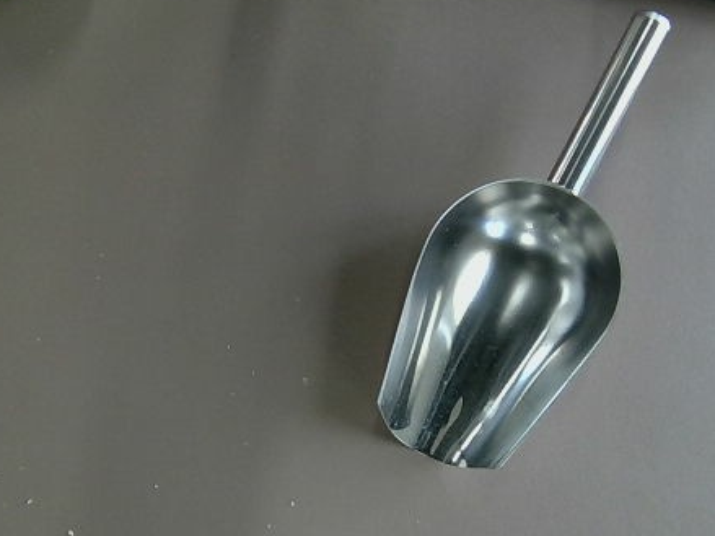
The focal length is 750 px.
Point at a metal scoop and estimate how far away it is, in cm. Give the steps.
Position in the image: (510, 302)
Edges: (439, 460), (633, 17)
Size in pixels = sqrt((633 - 439)^2 + (460 - 17)^2) = 484 px
True size: about 23.4 cm
Depth = focal length * true size / size in pixels = 750 * 23.4 / 484 = 36.3 cm
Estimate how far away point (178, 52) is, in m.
0.408
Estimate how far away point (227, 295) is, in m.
0.396
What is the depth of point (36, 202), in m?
0.398
